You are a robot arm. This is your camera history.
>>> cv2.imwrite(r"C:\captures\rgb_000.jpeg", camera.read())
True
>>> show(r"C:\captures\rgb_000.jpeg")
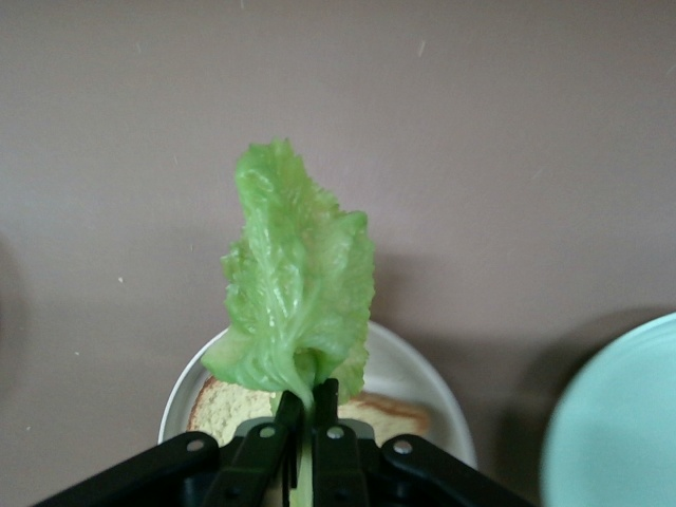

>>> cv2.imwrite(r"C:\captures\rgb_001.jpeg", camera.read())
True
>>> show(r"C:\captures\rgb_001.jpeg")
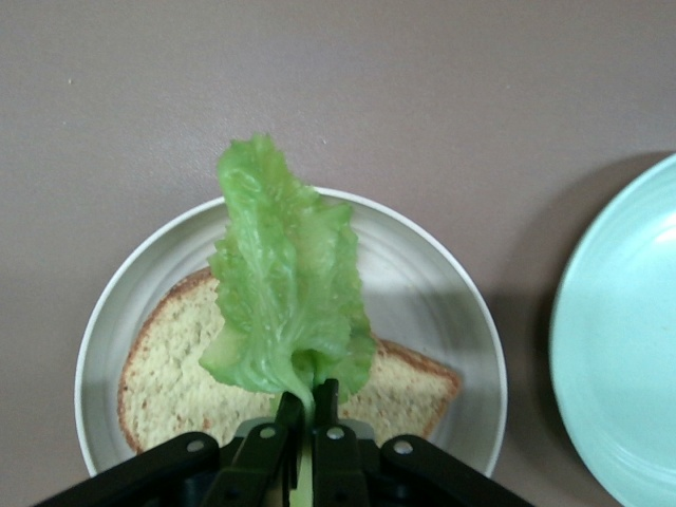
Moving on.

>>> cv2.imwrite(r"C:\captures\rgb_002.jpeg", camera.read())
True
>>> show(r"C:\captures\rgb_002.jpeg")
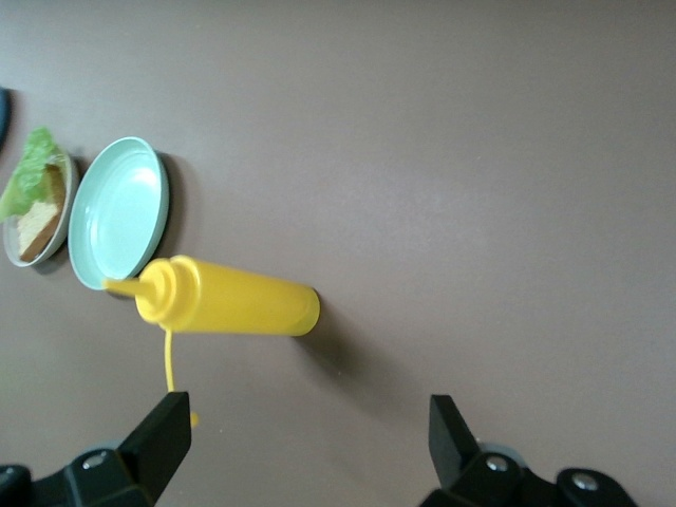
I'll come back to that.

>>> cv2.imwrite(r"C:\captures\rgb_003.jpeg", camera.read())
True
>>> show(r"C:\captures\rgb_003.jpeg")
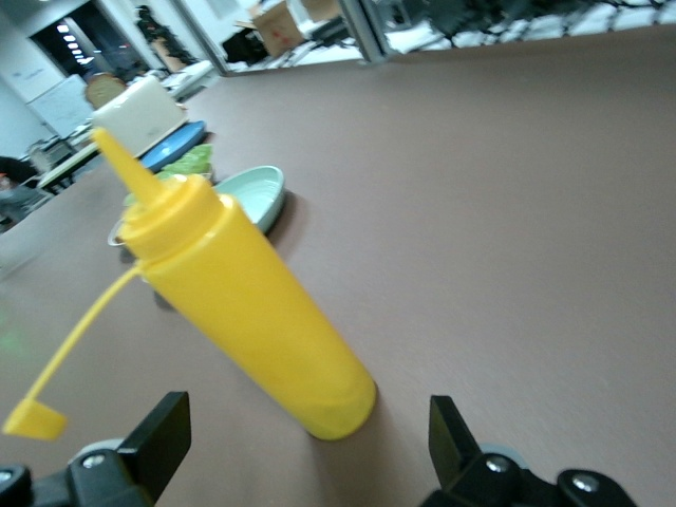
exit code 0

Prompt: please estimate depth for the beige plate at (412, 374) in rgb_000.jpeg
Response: 25.3 cm

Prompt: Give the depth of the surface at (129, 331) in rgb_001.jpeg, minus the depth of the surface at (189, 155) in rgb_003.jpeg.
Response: -44.8 cm

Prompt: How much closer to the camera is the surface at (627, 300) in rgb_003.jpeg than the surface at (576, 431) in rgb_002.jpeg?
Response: 5.2 cm

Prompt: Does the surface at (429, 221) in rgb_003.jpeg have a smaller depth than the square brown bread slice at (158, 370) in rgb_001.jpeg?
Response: no

